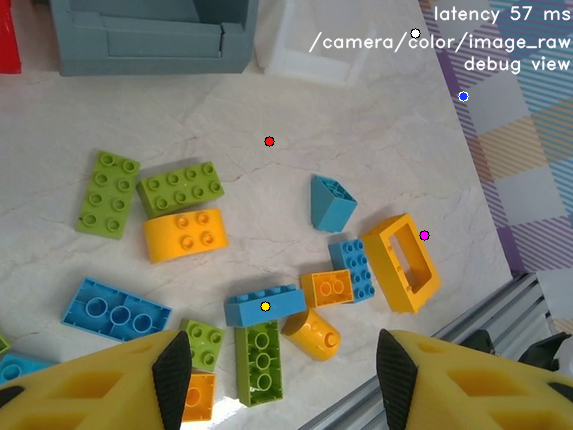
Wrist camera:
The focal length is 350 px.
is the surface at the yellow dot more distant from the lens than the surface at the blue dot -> no
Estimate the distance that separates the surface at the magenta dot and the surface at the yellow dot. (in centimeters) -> 27.8 cm
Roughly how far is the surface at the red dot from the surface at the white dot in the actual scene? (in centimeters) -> 38.9 cm
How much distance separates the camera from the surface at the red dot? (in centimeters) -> 36.8 cm
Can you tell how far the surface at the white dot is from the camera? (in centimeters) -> 58.1 cm
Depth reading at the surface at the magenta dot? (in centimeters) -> 47.2 cm
